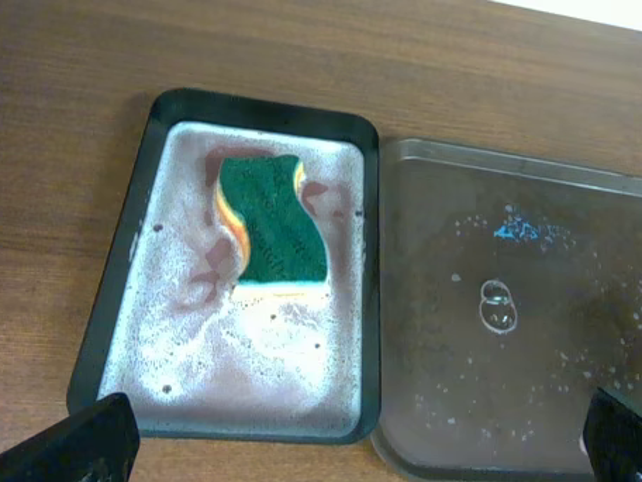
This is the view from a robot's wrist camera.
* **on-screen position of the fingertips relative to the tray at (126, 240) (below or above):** below
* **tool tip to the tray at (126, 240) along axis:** 23.1 cm
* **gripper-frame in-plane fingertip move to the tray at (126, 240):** 17.4 cm to the left; 6.4 cm down
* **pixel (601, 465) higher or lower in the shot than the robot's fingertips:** lower
